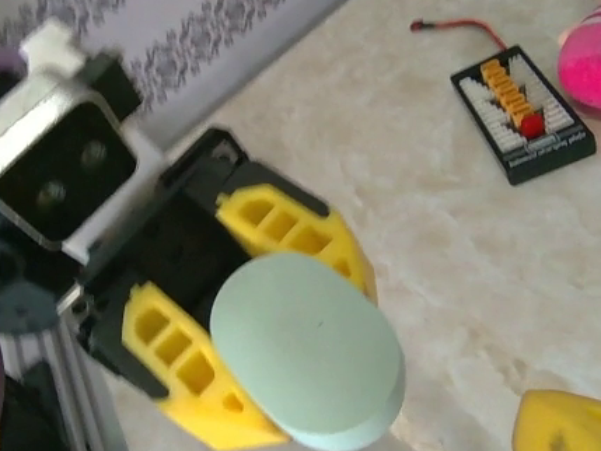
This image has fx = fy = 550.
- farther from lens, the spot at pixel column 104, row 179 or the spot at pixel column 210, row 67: the spot at pixel column 210, row 67
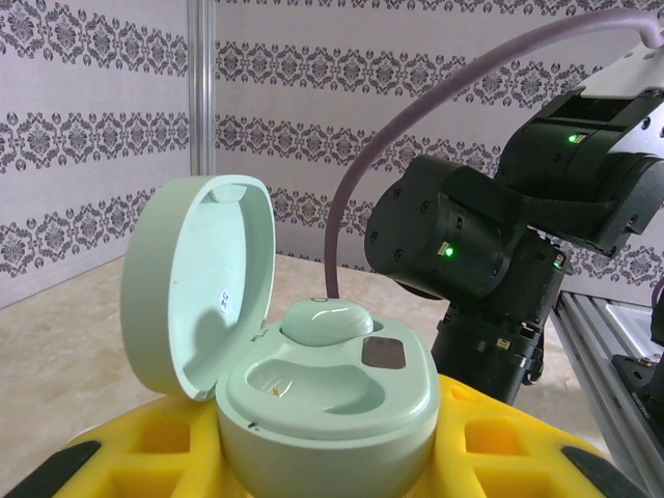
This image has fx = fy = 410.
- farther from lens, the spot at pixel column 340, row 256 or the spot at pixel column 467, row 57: the spot at pixel column 340, row 256
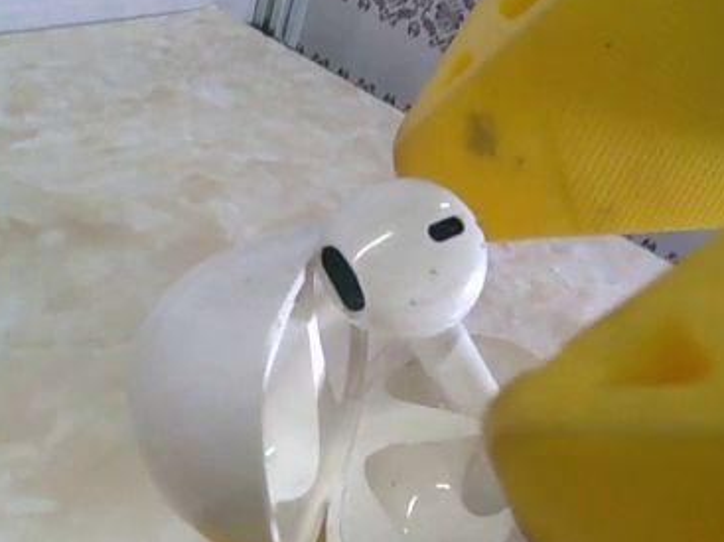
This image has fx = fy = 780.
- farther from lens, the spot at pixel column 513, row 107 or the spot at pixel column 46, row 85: the spot at pixel column 46, row 85
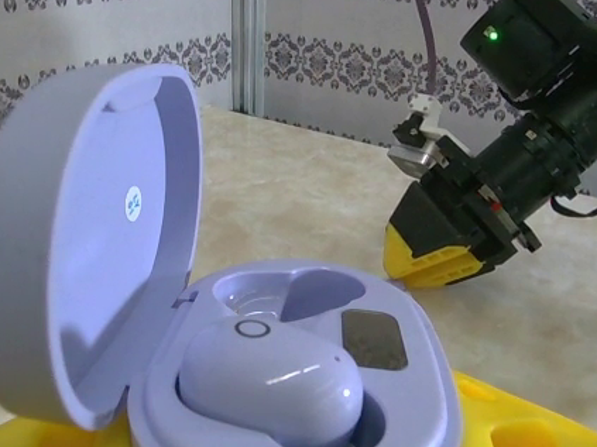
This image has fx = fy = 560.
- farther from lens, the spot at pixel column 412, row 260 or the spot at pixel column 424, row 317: the spot at pixel column 412, row 260
